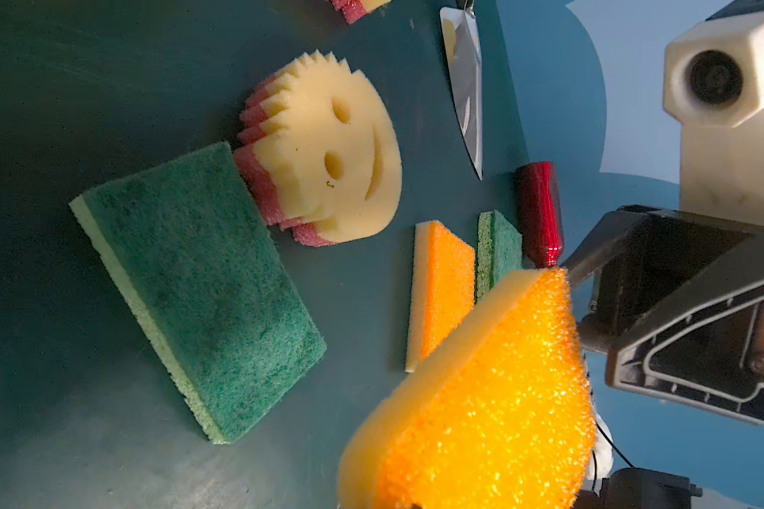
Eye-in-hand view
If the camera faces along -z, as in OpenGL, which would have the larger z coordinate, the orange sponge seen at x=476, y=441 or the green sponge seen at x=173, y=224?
the orange sponge
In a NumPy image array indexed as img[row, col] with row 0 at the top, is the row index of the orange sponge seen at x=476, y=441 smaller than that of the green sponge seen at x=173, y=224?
no
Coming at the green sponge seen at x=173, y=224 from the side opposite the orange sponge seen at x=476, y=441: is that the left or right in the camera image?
left
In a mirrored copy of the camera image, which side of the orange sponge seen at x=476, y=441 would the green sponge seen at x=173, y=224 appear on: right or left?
right
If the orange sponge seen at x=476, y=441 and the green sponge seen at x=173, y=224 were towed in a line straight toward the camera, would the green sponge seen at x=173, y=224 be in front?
no
